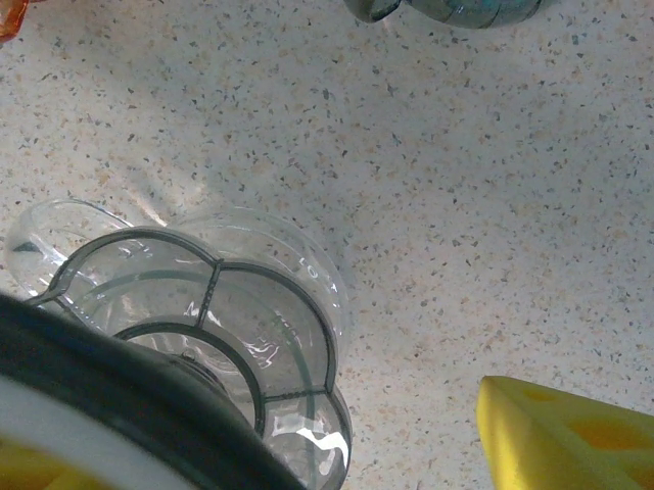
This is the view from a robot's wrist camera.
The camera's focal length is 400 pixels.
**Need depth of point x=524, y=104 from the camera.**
approx. 19.5 centimetres

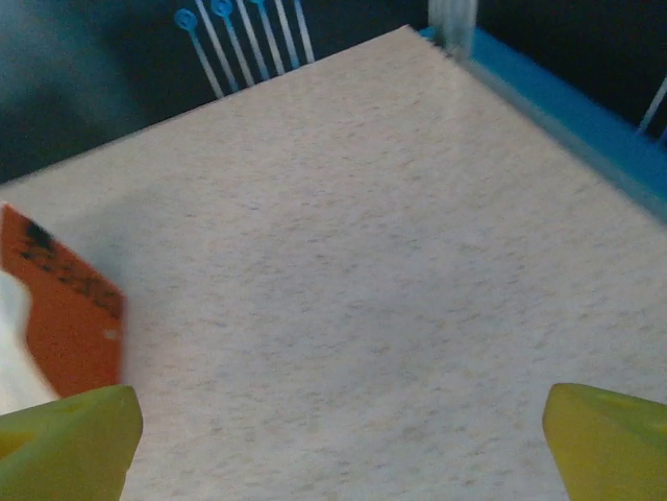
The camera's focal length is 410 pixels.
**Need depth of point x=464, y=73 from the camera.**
approx. 40.0 centimetres

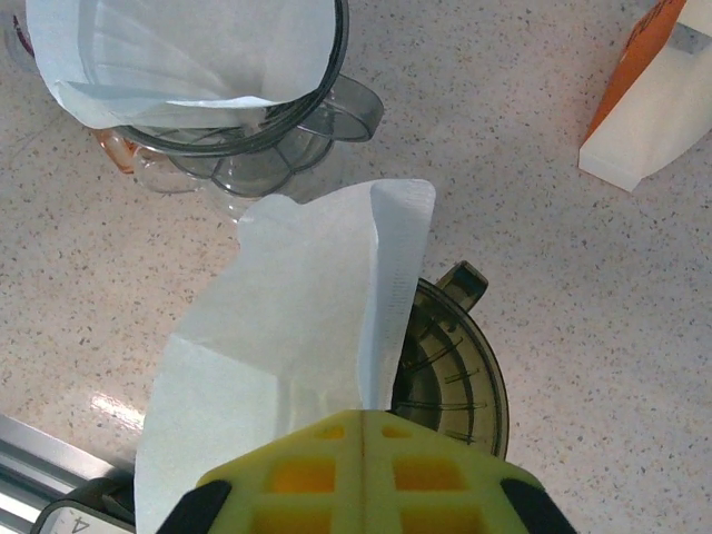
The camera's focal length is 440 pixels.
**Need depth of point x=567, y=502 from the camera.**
approx. 30.8 centimetres

